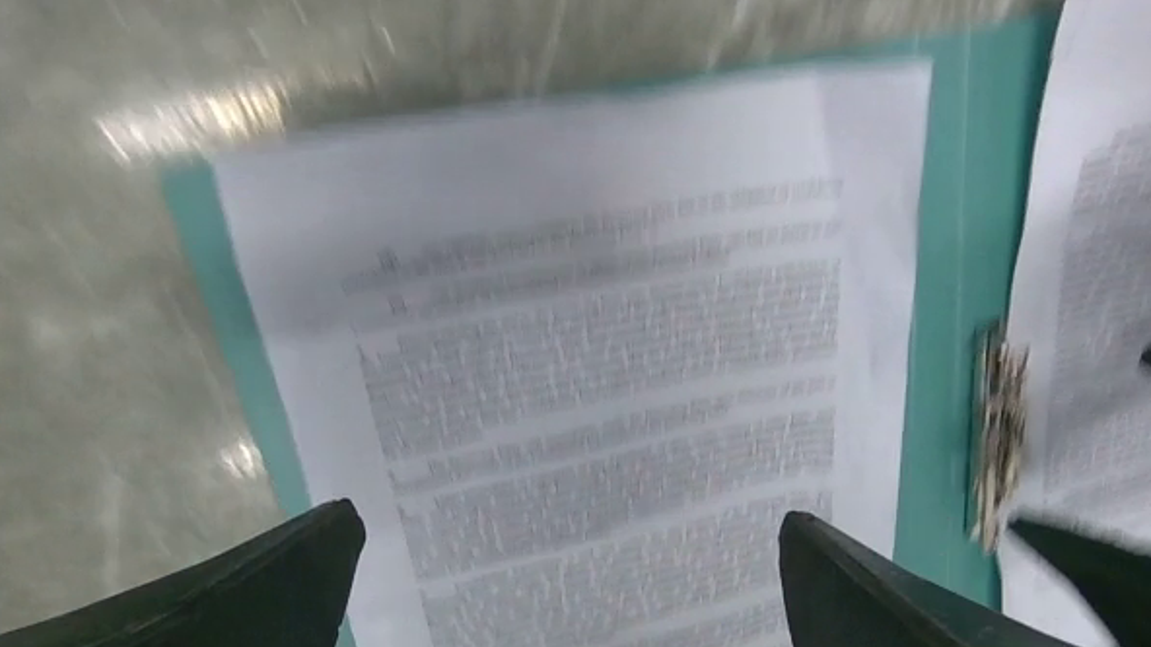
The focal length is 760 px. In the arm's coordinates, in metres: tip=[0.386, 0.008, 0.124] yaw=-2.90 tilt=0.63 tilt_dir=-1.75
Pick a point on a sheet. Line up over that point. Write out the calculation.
Sheet: at (586, 335)
Where the gripper would land: (483, 393)
Offset right in the image ≈ 0.034 m
Offset up in the image ≈ 0.018 m
Image right, in the arm's axes = (cos(yaw), sin(yaw)) = (cos(-2.90), sin(-2.90)) = (-0.971, -0.239)
Image up, in the arm's axes = (-sin(yaw), cos(yaw)) = (0.239, -0.971)
Move = offset right * image right + offset up * image up = 0.034 * (-0.971, -0.239) + 0.018 * (0.239, -0.971) = (-0.029, -0.026) m
Goal = tip + move = (0.386, 0.008) + (-0.029, -0.026) = (0.357, -0.018) m
Distance to move = sqrt((-0.029)^2 + (-0.026)^2) = 0.039 m
Already lined up (within 0.02 m)? 0.039 >= 0.02, so no
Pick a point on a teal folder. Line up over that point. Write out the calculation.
Teal folder: at (988, 67)
Where the gripper would land: (483, 393)
Offset right in the image ≈ 0.175 m
Offset up in the image ≈ 0.105 m
Image right, in the arm's axes = (cos(yaw), sin(yaw)) = (cos(-2.90), sin(-2.90)) = (-0.971, -0.239)
Image up, in the arm's axes = (-sin(yaw), cos(yaw)) = (0.239, -0.971)
Move = offset right * image right + offset up * image up = 0.175 * (-0.971, -0.239) + 0.105 * (0.239, -0.971) = (-0.145, -0.144) m
Goal = tip + move = (0.386, 0.008) + (-0.145, -0.144) = (0.241, -0.136) m
Distance to move = sqrt((-0.145)^2 + (-0.144)^2) = 0.204 m
Already lined up (within 0.02 m)? 0.204 >= 0.02, so no
